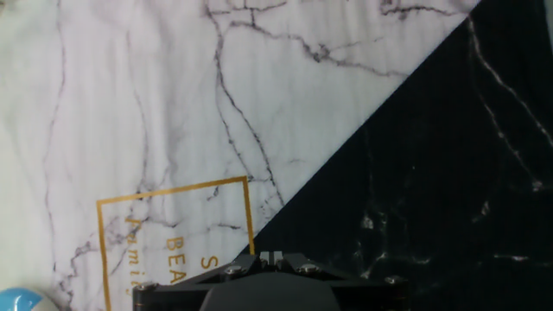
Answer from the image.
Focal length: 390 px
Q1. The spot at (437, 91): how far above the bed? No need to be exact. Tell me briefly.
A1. Its height is 0 centimeters.

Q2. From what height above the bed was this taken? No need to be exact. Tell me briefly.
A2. The camera is at 42 centimeters.

